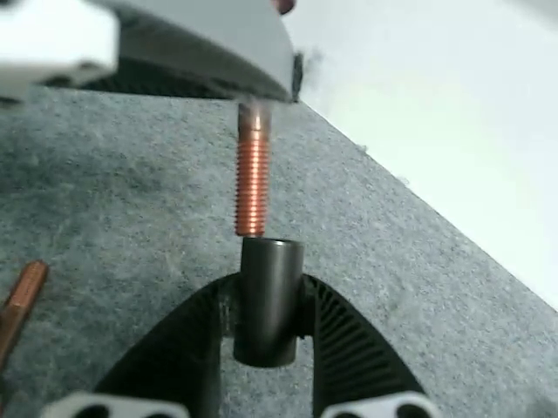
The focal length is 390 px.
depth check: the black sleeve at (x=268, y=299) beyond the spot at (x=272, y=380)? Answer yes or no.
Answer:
No
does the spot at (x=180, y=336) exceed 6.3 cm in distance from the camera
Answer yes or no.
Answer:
Yes
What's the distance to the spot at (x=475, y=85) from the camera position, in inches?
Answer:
Somewhere near 15 in.
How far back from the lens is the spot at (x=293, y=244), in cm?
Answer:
It's 11 cm away.
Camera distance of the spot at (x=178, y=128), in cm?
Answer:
33 cm from the camera.
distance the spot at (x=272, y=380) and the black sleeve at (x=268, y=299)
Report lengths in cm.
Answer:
About 10 cm apart.
